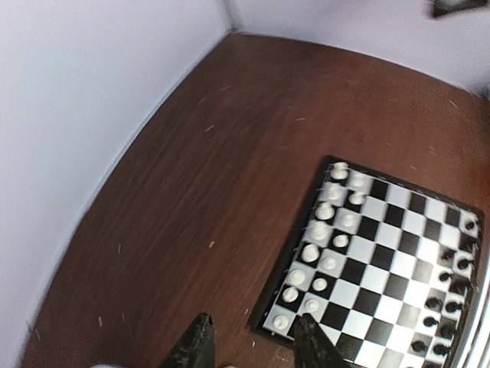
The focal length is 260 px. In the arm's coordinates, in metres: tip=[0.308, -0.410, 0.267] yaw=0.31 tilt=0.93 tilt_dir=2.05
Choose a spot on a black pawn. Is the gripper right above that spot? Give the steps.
Black pawn: at (439, 349)
Going straight down, the gripper lands at: (294, 318)
Offset right in the picture ≈ 0.199 m
Offset up in the picture ≈ -0.069 m
Picture right, in the arm's axes = (cos(yaw), sin(yaw)) = (cos(0.31), sin(0.31)) = (0.952, 0.305)
Picture up, in the arm's axes = (-sin(yaw), cos(yaw)) = (-0.305, 0.952)
Move = offset right × picture right + offset up × picture up = 0.199 × (0.952, 0.305) + (-0.069) × (-0.305, 0.952) = (0.210, -0.005) m
Goal = tip + move = (0.308, -0.410) + (0.210, -0.005) = (0.518, -0.415) m
Length of the move = √(0.210² + (-0.005)²) = 0.210 m
Lined up (within 0.02 m)? 0.210 ≥ 0.02, so no
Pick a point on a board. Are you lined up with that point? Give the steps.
Board: at (378, 260)
Going straight down, the gripper lands at: (294, 318)
Offset right in the picture ≈ 0.116 m
Offset up in the picture ≈ 0.068 m
Picture right, in the arm's axes = (cos(yaw), sin(yaw)) = (cos(0.31), sin(0.31)) = (0.952, 0.305)
Picture up, in the arm's axes = (-sin(yaw), cos(yaw)) = (-0.305, 0.952)
Move = offset right × picture right + offset up × picture up = 0.116 × (0.952, 0.305) + 0.068 × (-0.305, 0.952) = (0.090, 0.100) m
Goal = tip + move = (0.308, -0.410) + (0.090, 0.100) = (0.398, -0.310) m
Length of the move = √(0.090² + 0.100²) = 0.135 m
Lined up (within 0.02 m)? 0.135 ≥ 0.02, so no
